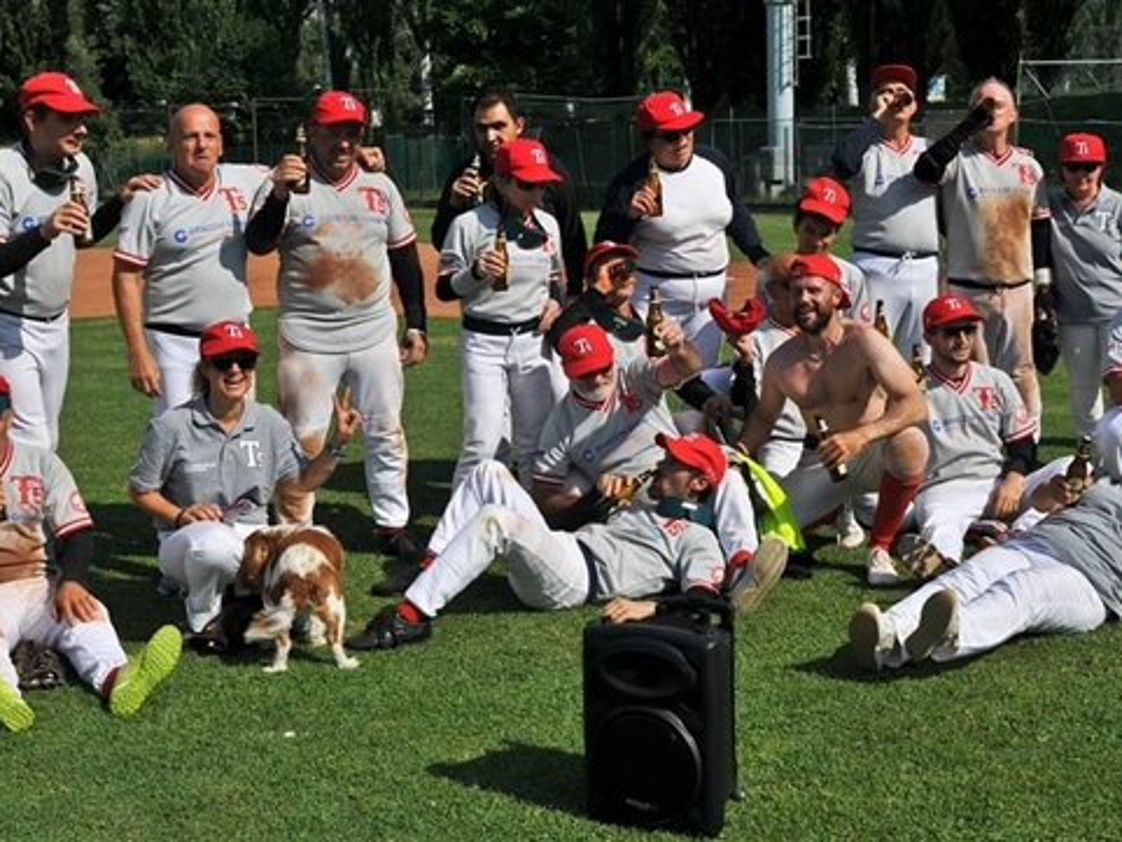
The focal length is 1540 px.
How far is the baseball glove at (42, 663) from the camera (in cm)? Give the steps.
Edges: (14, 665), (63, 665)
Physical size ≈ 18.4 cm
Size in the image = 63 - 14 = 49 px
Distance = focal length · physical size / size in the image = 1540 · 18.4 / 49 = 578.3 cm
